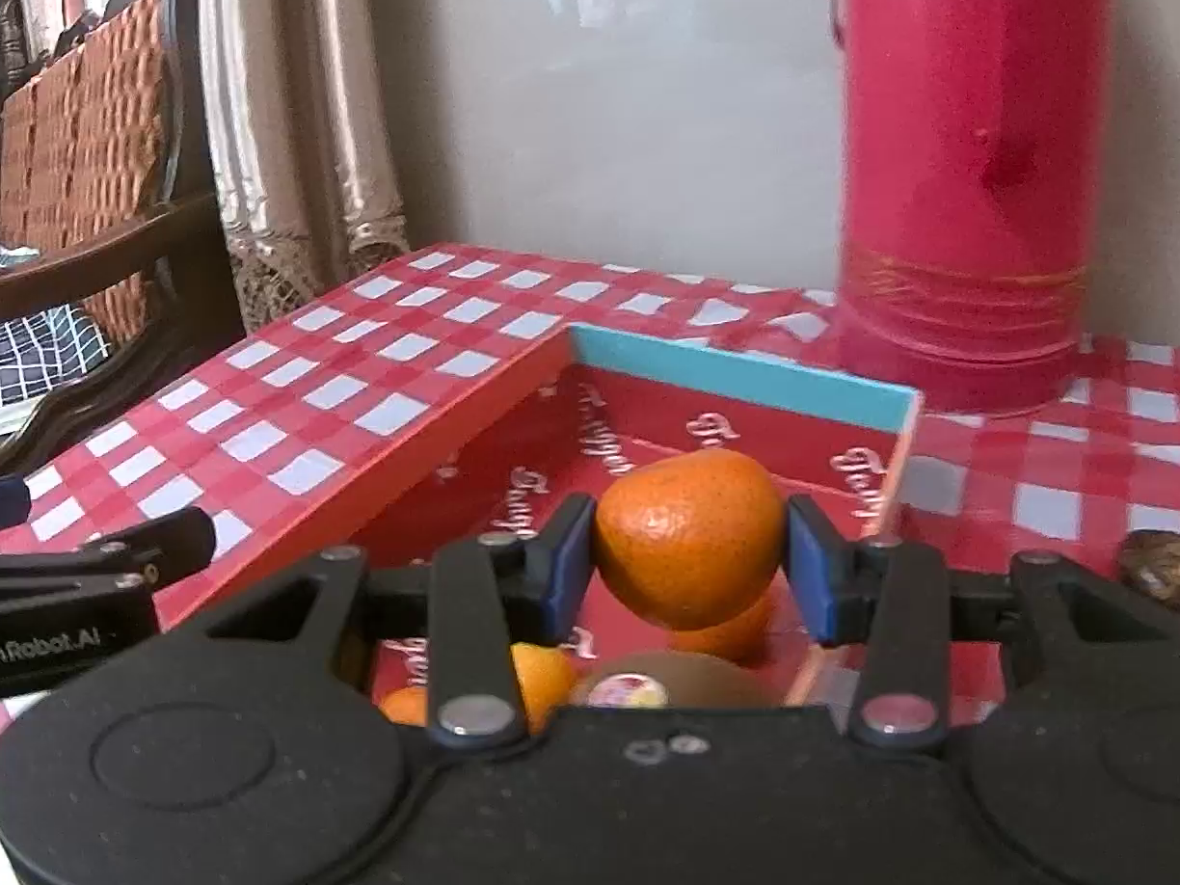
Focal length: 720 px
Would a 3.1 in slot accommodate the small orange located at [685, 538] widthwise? yes
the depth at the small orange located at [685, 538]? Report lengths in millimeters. 117 mm
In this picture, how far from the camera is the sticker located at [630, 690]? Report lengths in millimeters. 170 mm
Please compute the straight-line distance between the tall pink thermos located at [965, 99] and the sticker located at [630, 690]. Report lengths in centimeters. 26.7 cm
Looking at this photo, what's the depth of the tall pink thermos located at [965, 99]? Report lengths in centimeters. 28.9 cm
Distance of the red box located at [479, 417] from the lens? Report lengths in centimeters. 29.1 cm
